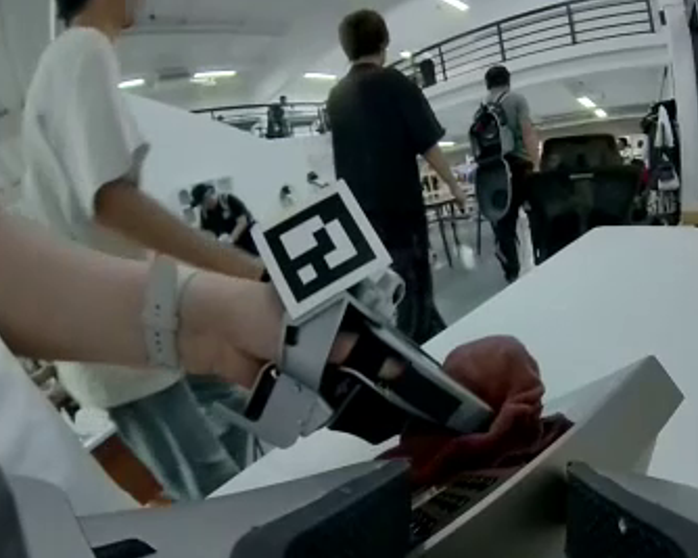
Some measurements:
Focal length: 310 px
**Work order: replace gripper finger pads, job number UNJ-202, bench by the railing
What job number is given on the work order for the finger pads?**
The job number is UNJ-202.

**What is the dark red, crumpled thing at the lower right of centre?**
It is a piece of dark red cloth.

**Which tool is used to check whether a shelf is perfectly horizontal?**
A spirit level

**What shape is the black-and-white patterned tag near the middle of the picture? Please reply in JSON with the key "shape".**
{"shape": "square"}

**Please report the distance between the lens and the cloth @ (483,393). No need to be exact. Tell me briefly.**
Depth: 8 inches.

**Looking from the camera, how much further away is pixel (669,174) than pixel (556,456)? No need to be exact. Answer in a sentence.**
Pixel (669,174) is 94 inches farther back.

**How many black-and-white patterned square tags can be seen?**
Just one

